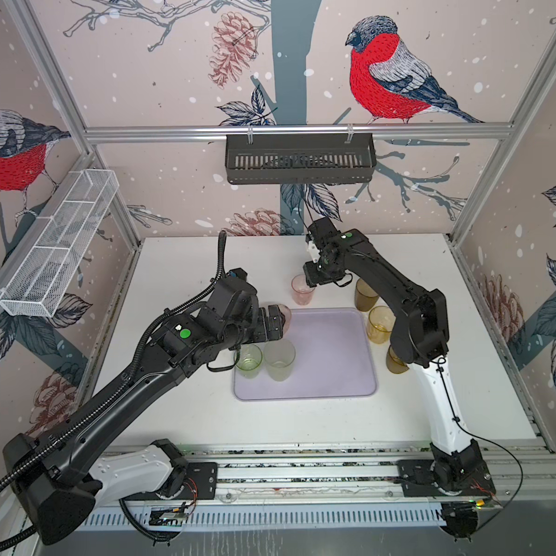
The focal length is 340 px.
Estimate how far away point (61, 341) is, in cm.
87.4
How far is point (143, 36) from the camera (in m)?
0.790
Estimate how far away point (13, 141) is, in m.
0.730
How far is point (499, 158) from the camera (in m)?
0.992
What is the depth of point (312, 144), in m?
0.948
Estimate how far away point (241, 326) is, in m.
0.600
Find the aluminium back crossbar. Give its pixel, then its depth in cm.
(498, 131), 92.6 cm
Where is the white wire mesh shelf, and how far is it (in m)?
(35, 289), 0.704 m
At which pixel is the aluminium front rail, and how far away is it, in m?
(539, 473), 0.767 m
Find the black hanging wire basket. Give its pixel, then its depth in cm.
(266, 159), 107.5 cm
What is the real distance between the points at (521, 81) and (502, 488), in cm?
97.1
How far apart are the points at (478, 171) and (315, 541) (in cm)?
108.9
